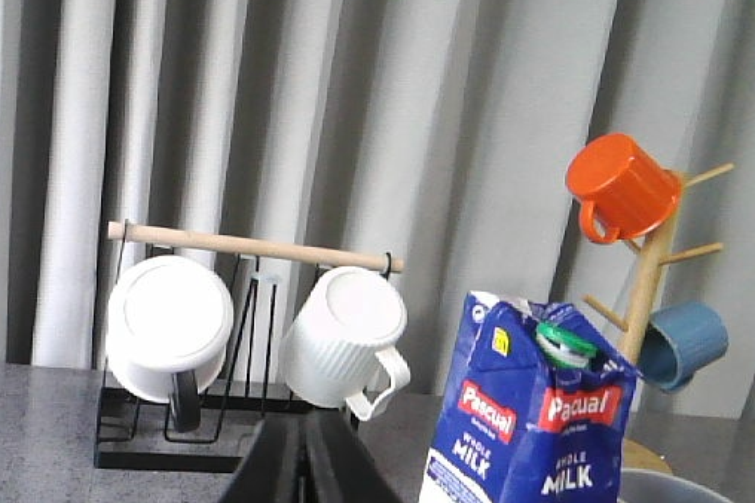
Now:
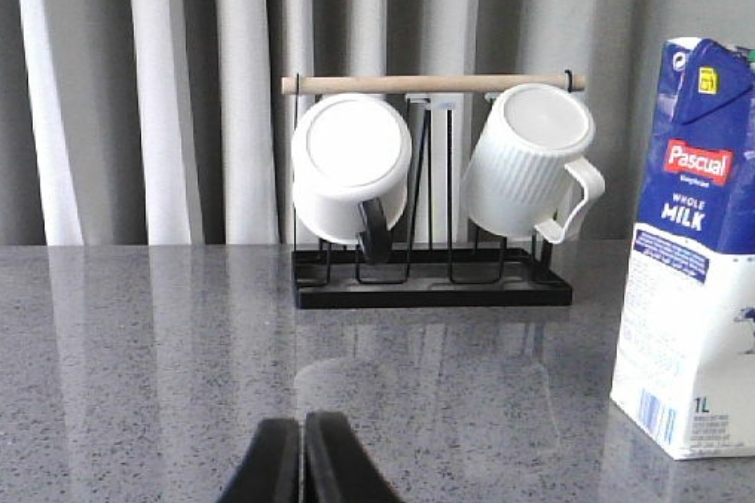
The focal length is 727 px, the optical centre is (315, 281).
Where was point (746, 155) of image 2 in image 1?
[528, 427]
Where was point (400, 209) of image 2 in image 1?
[217, 370]
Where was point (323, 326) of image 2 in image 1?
[118, 496]
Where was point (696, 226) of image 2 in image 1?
[481, 474]
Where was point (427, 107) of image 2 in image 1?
[254, 275]
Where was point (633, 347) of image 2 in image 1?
out of view
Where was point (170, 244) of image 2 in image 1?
out of view
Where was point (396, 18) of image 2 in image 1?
[238, 161]
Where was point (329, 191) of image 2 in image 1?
[142, 360]
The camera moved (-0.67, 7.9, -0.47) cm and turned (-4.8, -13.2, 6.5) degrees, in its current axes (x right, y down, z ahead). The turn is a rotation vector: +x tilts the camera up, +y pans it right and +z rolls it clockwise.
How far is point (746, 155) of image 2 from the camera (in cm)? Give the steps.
Same point in image 1: (528, 427)
Lens distortion: small
Corrected for the turn = (528, 427) rotated by (4.8, 13.2, -6.5) degrees = (736, 339)
Disparity in y = 339 - 155 = 184 px
Pixels from centre = 339 - 281 = 58 px
Depth = (focal length × move down - pixels from centre × move ahead) / disparity = (727 × 7.9 - 58 × (-0.47)) / 184 = (5743.3 - (-27.26)) / 184 = 5770.56 / 184 = 31.4 cm
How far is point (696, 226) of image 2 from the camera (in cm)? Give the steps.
Same point in image 1: (481, 474)
Lens distortion: small
Corrected for the turn = (481, 474) rotated by (4.8, 13.2, -6.5) degrees = (685, 393)
Disparity in y = 393 - 226 = 167 px
Pixels from centre = 393 - 281 = 112 px
Depth = (focal length × move down - pixels from centre × move ahead) / disparity = (727 × 7.9 - 112 × (-0.47)) / 167 = (5743.3 - (-52.64)) / 167 = 5795.94 / 167 = 34.7 cm
